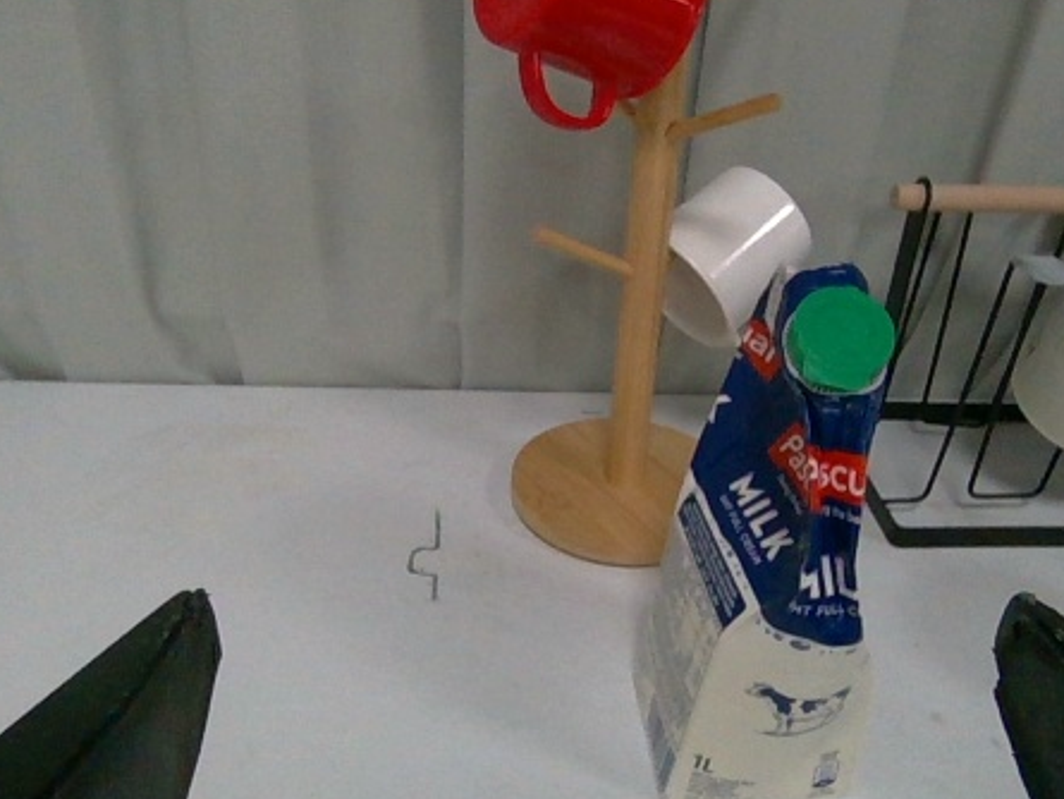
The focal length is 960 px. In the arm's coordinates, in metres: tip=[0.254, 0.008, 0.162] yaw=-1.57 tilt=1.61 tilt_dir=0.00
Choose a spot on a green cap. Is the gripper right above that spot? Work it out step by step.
Green cap: pixel (840, 343)
Spot straight below the gripper: below the image
Offset right in the image: about 0.094 m
Offset up in the image: about 0.175 m
Image right, in the arm's axes = (cos(yaw), sin(yaw)) = (cos(-1.57), sin(-1.57)) = (0.001, -1.000)
Image up, in the arm's axes = (-sin(yaw), cos(yaw)) = (1.000, 0.001)
Move = offset right * image right + offset up * image up = 0.094 * (0.001, -1.000) + 0.175 * (1.000, 0.001) = (0.175, -0.094) m
Goal = tip + move = (0.254, 0.008) + (0.175, -0.094) = (0.429, -0.086) m
Length of the move = sqrt(0.175^2 + (-0.094)^2) = 0.199 m
Lined up (within 0.02 m)? 0.199 >= 0.02, so no
